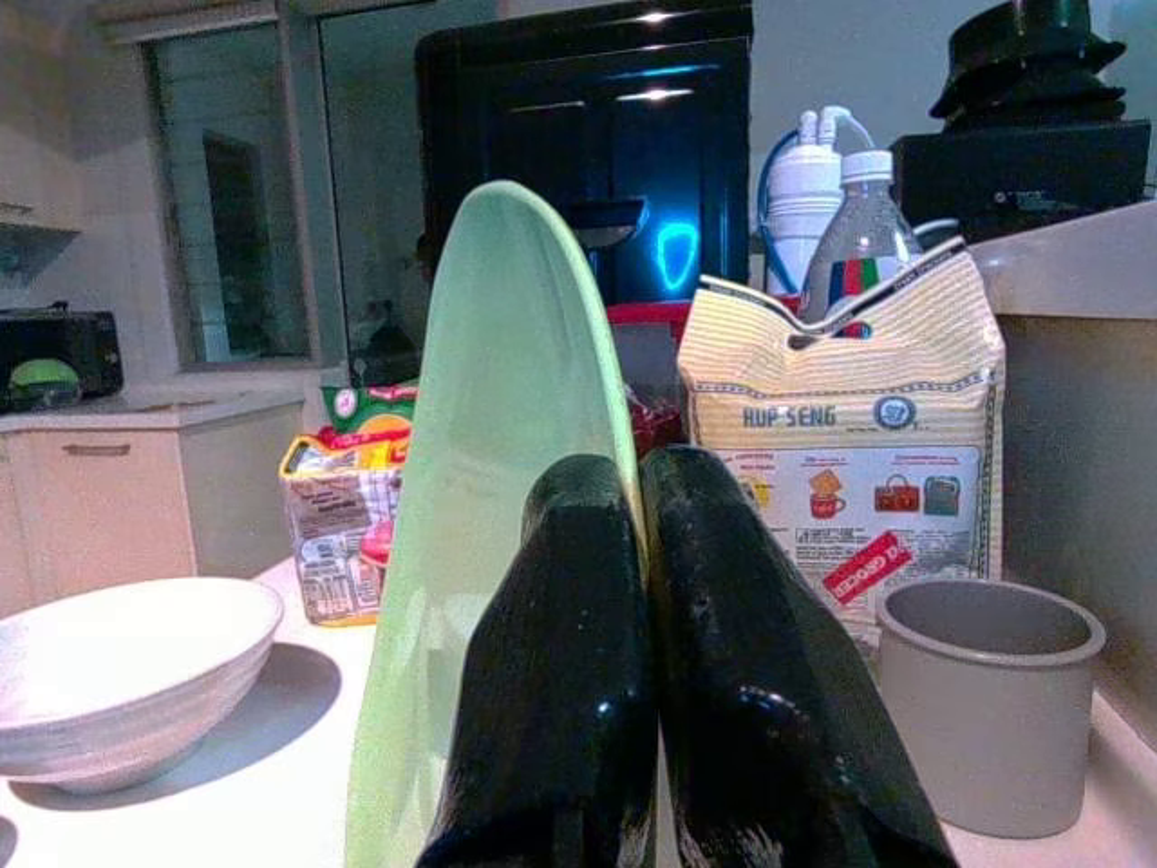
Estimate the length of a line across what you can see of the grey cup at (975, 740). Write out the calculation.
Real size ≈ 10.8 cm
Edges: (963, 829), (997, 580)
Apparent size = √((997 - 963)² + (829 - 580)²) = 251 px
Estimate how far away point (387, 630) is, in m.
0.269
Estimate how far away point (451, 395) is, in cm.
22.1
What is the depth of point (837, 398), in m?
0.353
